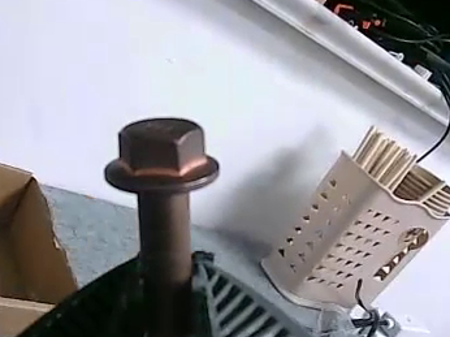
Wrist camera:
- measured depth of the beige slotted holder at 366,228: 26.1 inches
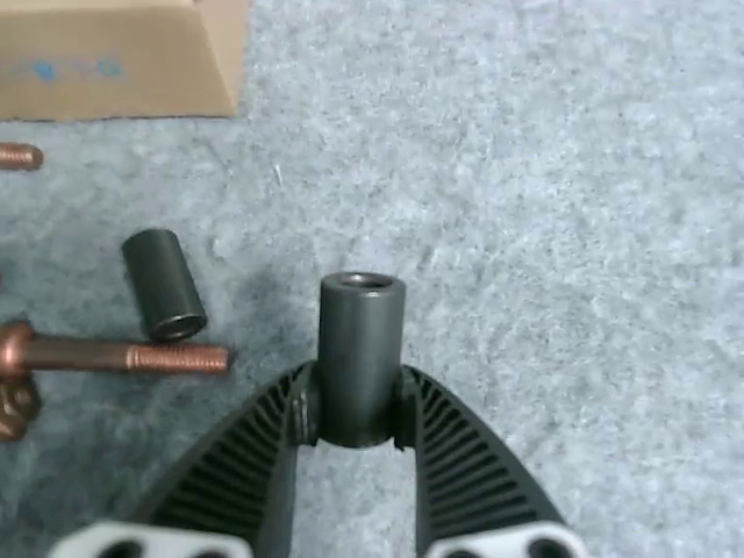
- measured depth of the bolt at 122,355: 6.4 inches
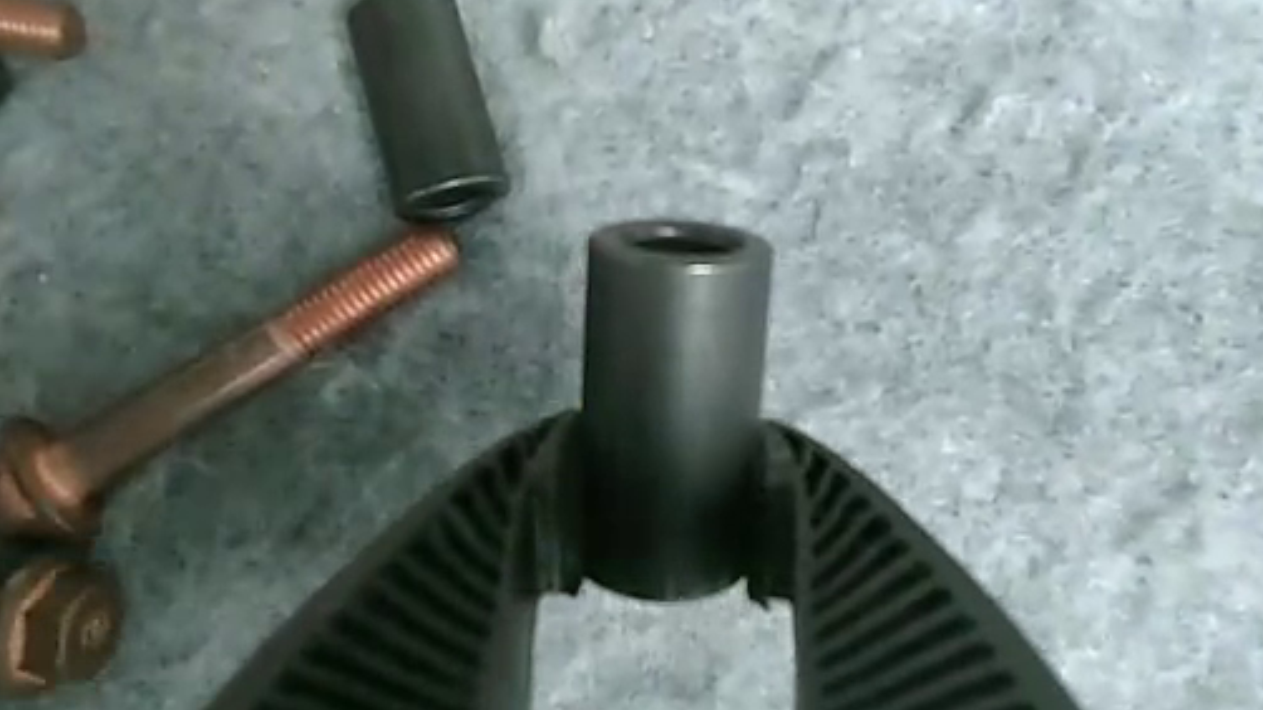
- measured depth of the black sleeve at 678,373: 4.5 inches
